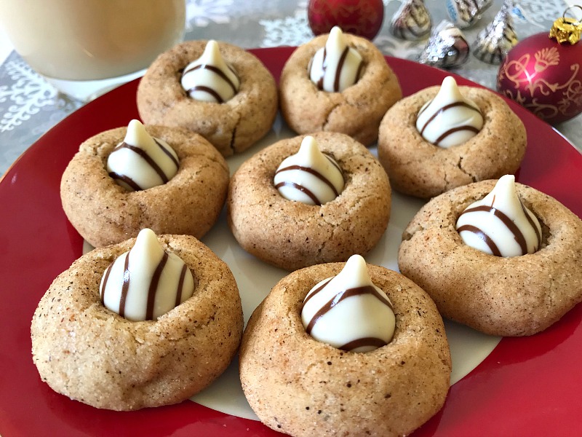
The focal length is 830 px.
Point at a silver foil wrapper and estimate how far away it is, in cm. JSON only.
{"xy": [445, 47], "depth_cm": 32.3}
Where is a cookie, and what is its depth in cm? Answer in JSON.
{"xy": [137, 347], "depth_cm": 20.0}
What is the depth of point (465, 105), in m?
0.257
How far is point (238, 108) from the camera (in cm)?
27.7
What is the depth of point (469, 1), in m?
0.353
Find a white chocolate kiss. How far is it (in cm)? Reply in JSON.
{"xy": [349, 310], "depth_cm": 19.9}
